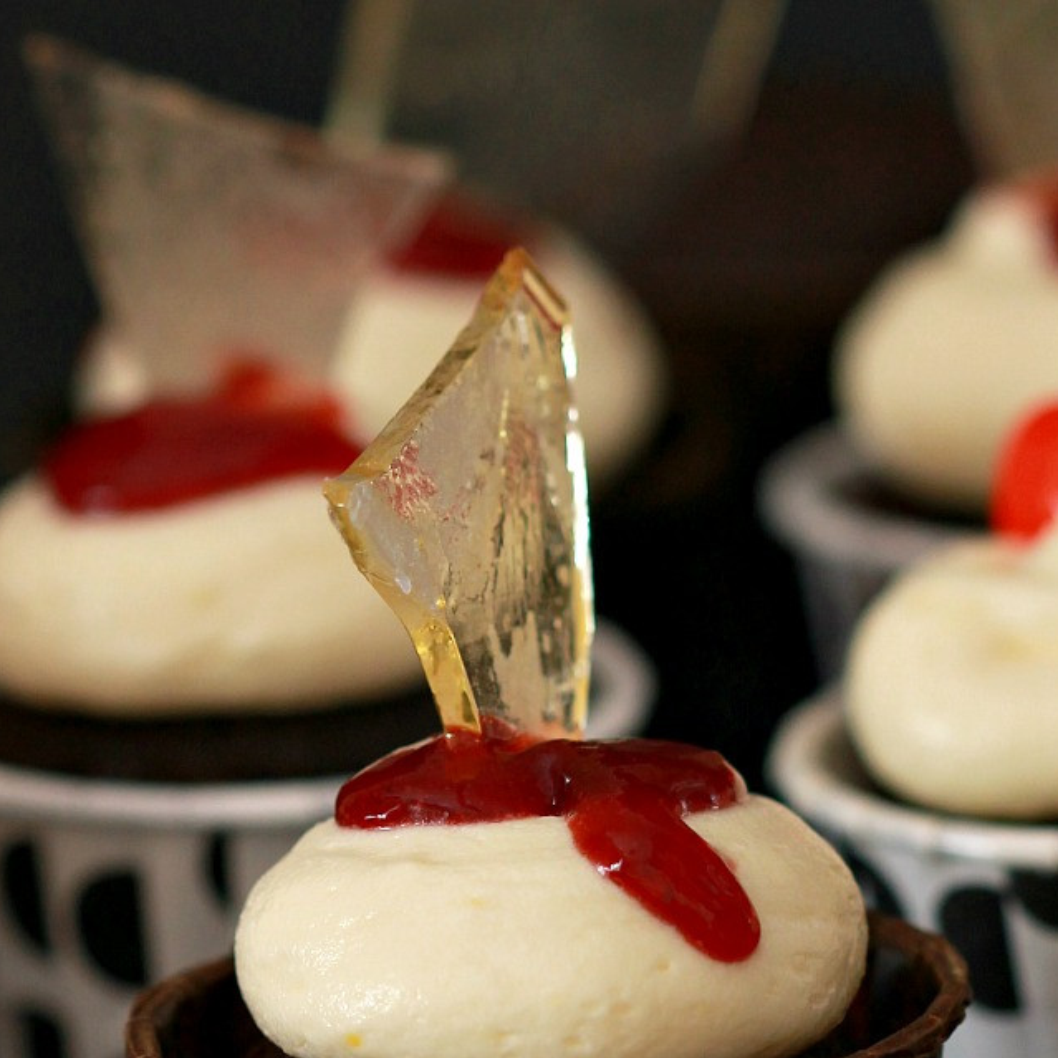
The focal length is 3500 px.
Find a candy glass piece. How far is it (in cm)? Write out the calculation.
Position in the image: (485, 515)
Endpoints: (482, 724), (505, 257)
Apparent span = √((505 - 482)² + (724 - 257)²) = 468 px
Physical span ≈ 3.5 cm
Distance from the camera = focal length × physical span / apparent span = 3500 × 3.5 / 468 = 26.2 cm
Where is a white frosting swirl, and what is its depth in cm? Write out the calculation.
Position in the image: (543, 961)
Endpoints: (235, 961), (861, 966)
Apparent span = √((861 - 235)² + (966 - 961)²) = 626 px
Physical span ≈ 4.5 cm
Distance from the camera = focal length × physical span / apparent span = 3500 × 4.5 / 626 = 25.2 cm
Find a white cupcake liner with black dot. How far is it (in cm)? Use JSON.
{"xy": [105, 916], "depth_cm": 33.4}
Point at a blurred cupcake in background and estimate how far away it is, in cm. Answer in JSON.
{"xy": [163, 611], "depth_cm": 33.0}
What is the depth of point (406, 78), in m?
0.417
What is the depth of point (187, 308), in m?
0.352
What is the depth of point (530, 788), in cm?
25.7
